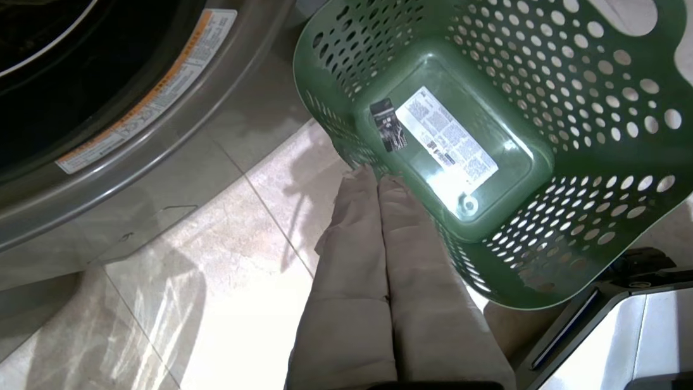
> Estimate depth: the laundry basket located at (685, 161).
0.394 m
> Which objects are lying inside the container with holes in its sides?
A white printed sheet or label and a small dark item.
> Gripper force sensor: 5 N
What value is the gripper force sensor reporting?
5 N
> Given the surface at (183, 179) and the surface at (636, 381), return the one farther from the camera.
the surface at (183, 179)
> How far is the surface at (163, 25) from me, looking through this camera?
0.341 m
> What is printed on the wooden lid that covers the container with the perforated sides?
The container has no lid; it is open.
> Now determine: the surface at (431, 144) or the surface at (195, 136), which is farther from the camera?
the surface at (431, 144)
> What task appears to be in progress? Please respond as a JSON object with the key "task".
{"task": "handling laundry with a basket beside a front-loading machine"}
